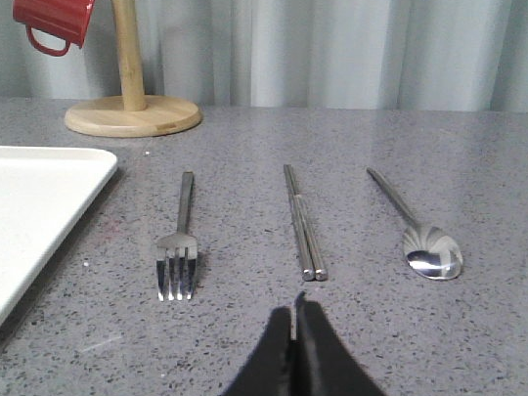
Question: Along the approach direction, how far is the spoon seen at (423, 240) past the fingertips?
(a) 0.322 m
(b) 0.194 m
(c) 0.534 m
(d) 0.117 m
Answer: b

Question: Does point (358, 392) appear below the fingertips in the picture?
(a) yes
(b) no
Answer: a

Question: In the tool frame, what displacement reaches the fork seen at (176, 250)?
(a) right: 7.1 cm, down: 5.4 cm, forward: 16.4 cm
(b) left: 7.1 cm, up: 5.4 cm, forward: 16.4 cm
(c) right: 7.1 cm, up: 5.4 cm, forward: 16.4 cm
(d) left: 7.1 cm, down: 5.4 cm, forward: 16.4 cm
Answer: d

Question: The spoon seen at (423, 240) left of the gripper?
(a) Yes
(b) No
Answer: b

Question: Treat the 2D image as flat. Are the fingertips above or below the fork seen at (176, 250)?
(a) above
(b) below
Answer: b

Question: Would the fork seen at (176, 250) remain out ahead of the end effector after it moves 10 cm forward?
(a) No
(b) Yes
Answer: b

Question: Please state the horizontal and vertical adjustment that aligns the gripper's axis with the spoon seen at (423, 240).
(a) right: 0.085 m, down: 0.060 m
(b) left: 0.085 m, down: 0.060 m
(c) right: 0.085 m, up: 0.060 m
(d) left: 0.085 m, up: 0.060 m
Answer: a

